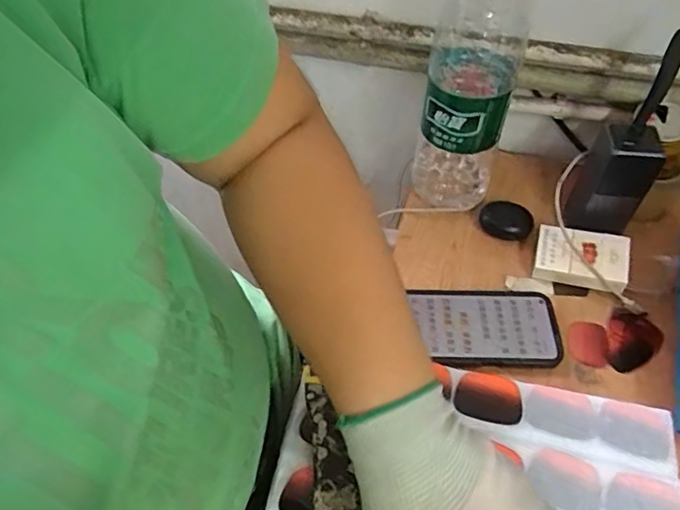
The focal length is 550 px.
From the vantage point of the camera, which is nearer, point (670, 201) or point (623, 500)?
point (623, 500)

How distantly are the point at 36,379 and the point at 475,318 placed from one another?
40.2 centimetres

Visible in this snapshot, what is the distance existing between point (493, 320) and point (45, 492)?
411 millimetres

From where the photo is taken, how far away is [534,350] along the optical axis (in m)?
0.520

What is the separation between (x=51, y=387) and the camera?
0.841 feet

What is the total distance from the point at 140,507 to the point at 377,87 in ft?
1.728

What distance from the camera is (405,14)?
23.97 inches

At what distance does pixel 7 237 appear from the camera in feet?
0.710

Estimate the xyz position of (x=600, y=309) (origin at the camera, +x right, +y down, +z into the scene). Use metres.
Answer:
(0.273, 0.057, 0.571)

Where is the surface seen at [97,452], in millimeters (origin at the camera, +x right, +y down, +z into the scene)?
(-120, 98, 270)

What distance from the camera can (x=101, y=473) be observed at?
272 mm

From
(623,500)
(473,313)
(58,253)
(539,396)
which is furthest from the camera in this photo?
(473,313)

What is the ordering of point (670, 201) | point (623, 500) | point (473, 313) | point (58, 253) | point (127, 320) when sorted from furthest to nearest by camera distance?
1. point (670, 201)
2. point (473, 313)
3. point (623, 500)
4. point (127, 320)
5. point (58, 253)

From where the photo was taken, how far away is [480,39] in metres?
0.586

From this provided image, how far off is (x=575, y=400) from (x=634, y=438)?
0.045 m

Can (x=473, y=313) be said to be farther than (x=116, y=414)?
Yes

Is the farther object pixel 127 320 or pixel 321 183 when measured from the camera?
pixel 321 183

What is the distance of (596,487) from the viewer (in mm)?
370

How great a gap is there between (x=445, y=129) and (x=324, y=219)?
10.97 inches

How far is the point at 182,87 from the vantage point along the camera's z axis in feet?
0.899

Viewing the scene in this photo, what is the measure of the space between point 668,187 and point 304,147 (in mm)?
477

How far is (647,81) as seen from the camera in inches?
23.21

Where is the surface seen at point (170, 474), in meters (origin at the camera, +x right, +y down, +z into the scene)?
(-0.093, 0.120, 0.298)
